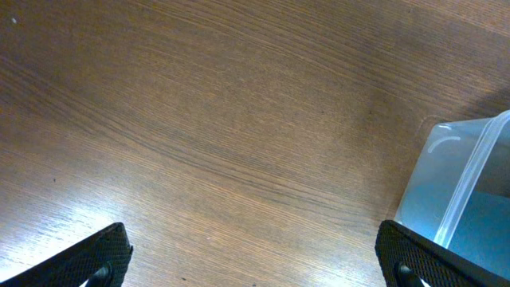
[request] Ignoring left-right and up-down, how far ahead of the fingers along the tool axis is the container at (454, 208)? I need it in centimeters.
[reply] 8.7
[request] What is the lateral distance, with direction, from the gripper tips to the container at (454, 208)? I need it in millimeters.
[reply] right by 157
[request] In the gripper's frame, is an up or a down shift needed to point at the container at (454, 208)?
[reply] down
